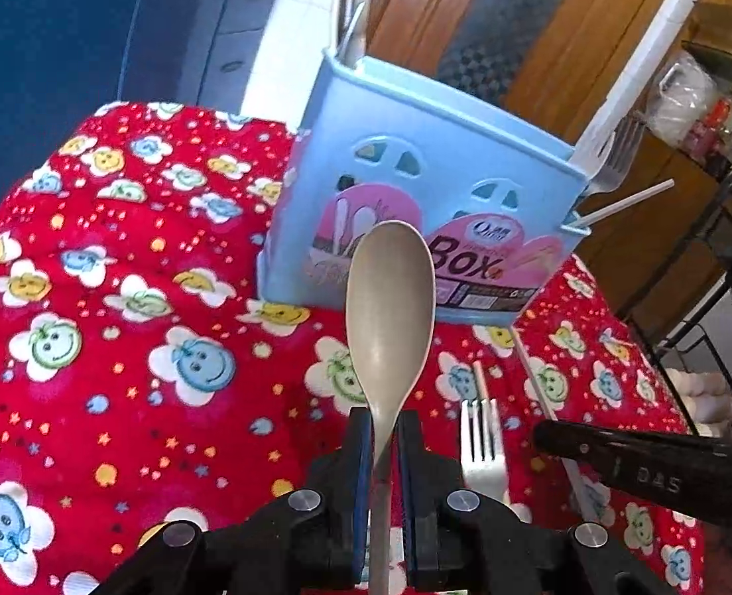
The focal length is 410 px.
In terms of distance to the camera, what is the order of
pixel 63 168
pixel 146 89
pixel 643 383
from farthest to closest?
pixel 146 89 > pixel 643 383 > pixel 63 168

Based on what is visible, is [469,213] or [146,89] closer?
[469,213]

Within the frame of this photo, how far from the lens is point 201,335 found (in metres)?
0.188

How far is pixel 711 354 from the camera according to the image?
526mm

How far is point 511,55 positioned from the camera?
1.148 m

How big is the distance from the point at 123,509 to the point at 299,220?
152 millimetres

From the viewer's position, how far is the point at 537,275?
0.841 feet

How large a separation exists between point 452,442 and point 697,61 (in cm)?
137.5

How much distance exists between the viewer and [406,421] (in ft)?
0.363

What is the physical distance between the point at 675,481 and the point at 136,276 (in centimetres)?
27.2

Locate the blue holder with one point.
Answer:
(417, 218)

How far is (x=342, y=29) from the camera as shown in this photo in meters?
0.172

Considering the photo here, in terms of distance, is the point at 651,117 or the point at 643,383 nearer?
the point at 643,383

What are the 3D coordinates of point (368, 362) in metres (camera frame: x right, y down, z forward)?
(0.001, 0.020, 0.128)

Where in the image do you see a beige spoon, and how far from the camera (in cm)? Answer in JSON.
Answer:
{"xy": [390, 311], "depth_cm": 13.3}

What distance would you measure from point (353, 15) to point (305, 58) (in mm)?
1277

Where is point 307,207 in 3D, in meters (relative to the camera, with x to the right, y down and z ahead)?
(-0.028, -0.043, 0.192)

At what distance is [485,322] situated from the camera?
278mm

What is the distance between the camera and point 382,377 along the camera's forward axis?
12.6cm
